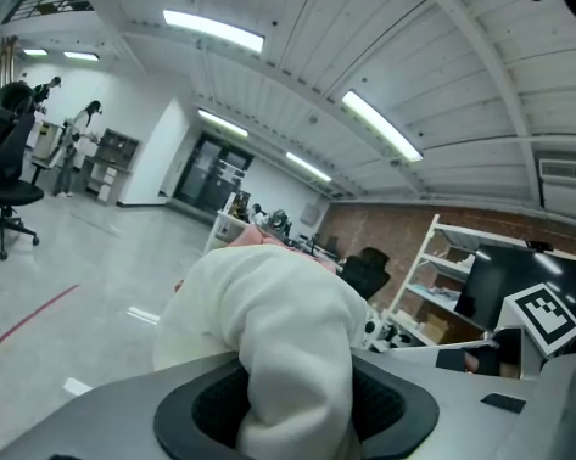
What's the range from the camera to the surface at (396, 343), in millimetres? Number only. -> 1823
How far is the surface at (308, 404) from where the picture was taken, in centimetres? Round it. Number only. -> 6
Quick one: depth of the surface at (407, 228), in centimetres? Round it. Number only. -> 314
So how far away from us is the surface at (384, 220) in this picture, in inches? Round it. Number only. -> 149
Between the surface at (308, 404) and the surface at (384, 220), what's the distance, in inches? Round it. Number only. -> 168
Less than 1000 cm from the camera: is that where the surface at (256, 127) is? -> yes
